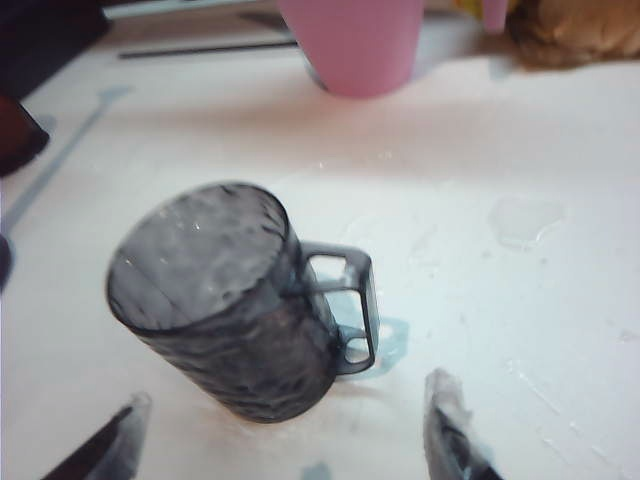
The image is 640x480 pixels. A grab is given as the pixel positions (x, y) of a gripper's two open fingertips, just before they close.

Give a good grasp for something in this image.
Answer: [[141, 361], [319, 238]]

